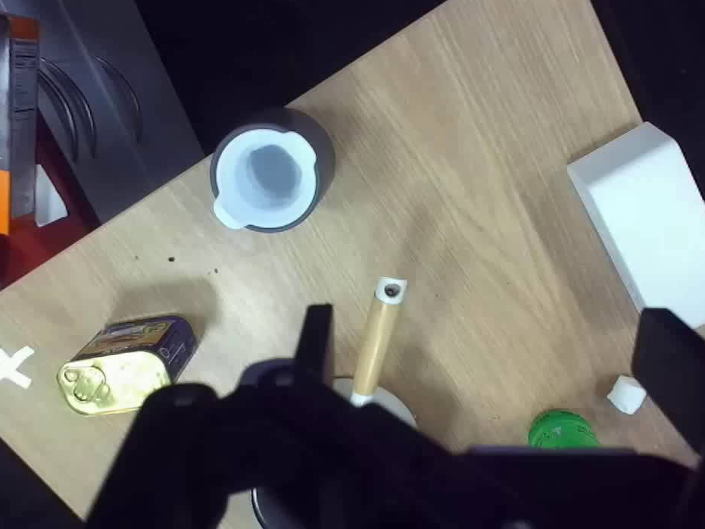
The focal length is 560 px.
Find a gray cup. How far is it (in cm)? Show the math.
Position in the image: (272, 162)
Edges: (267, 111), (278, 231)
Span in the image = sqrt((278 - 267)**2 + (231 - 111)**2) = 121 px
Real span ~ 9.8 cm
Distance = focal length * real span / span in the image = 560 * 9.8 / 121 = 45.4 cm
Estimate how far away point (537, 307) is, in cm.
56.0
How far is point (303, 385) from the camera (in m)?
0.113
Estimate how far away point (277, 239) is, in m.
0.538
